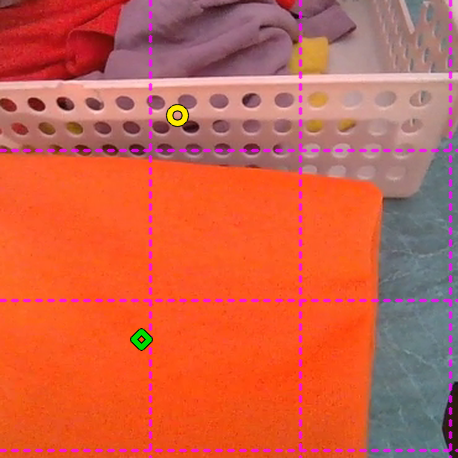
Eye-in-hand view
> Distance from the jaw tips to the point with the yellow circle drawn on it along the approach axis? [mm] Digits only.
159
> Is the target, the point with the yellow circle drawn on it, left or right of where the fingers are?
left
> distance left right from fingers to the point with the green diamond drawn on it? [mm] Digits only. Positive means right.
-21
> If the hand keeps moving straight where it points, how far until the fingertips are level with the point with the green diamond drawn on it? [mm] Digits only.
61
